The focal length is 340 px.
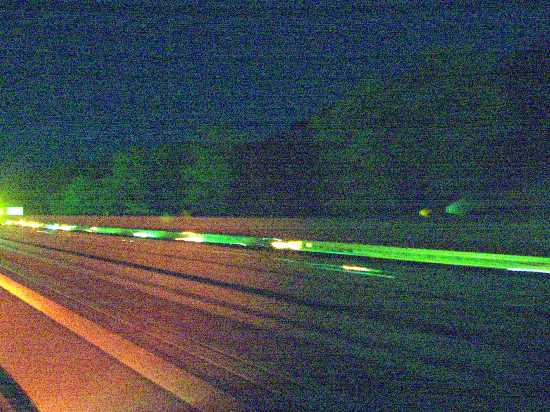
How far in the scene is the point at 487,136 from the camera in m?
34.0

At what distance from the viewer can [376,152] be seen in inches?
1393

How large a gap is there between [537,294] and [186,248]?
1398cm

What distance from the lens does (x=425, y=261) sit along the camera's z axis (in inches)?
89.2

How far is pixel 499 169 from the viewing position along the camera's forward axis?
3389cm

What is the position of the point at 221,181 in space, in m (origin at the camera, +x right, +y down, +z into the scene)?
(-7.76, -3.43, 49.72)

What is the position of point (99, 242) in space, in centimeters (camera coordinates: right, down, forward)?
(-1865, 376, 3629)

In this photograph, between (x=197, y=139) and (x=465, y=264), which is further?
(x=197, y=139)

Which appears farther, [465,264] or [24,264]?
[24,264]

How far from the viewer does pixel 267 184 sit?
76.8 meters

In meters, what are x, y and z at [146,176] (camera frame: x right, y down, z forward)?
(-28.47, -6.38, 75.73)

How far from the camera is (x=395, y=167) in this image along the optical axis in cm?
3470

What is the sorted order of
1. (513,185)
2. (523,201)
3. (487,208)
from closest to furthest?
(487,208), (523,201), (513,185)

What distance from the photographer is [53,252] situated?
33.0 ft

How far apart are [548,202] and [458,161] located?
47.9 metres

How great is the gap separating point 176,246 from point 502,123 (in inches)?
1319

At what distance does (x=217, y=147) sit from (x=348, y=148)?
23.6m

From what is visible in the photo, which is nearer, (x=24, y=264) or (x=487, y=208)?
(x=24, y=264)

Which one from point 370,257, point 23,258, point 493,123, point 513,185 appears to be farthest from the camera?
point 513,185

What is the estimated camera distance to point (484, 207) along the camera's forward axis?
36523 mm

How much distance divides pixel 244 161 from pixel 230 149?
21.3 metres

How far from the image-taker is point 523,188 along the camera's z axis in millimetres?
72111

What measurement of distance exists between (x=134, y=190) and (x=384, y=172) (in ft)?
180
